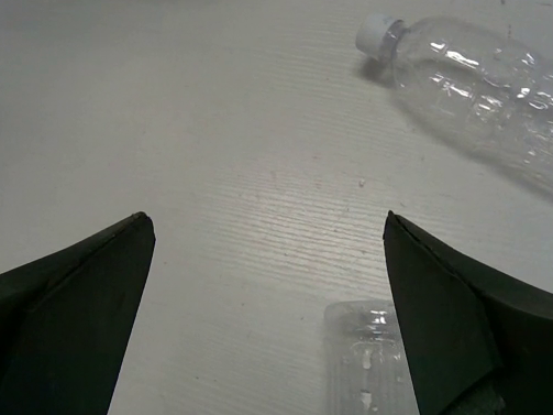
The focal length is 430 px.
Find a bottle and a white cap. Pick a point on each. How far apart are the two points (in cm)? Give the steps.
Bottle: pixel (517, 109), depth ≈ 28.6 cm
White cap: pixel (377, 24), depth ≈ 30.1 cm
Gap in the image plane ≈ 10.9 cm
Depth gap = 30.1 − 28.6 = 1.5 cm
Total distance = √(gap in the image plane² + depth gap²) = √(10.9² + 1.5²) = 11.0 cm
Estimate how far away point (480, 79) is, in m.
0.278
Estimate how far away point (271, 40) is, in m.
0.366
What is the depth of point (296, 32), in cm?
36.5
